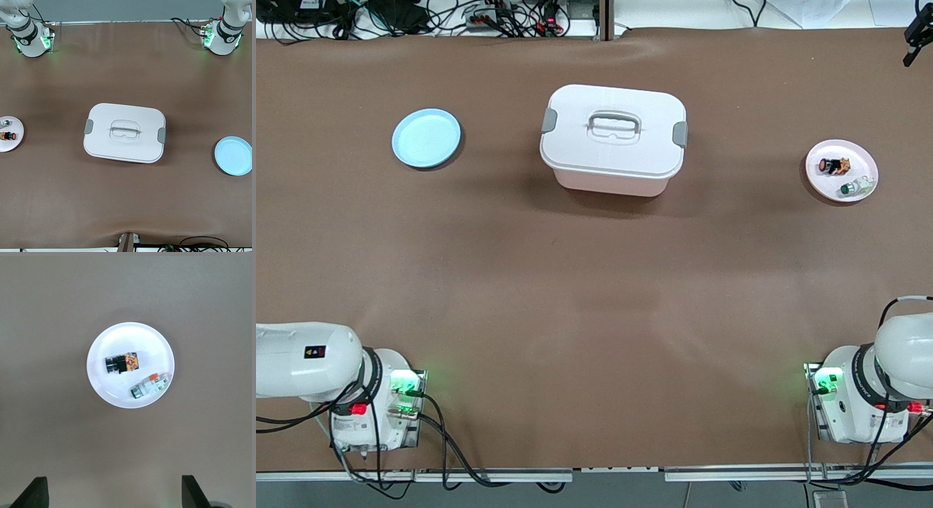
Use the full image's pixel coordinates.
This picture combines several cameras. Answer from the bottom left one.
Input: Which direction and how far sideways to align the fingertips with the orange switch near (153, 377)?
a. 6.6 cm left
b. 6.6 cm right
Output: b
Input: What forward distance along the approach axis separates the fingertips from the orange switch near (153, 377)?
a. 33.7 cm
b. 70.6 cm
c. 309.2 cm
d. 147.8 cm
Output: a
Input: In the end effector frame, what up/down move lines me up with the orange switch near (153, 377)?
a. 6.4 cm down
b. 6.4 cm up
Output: b
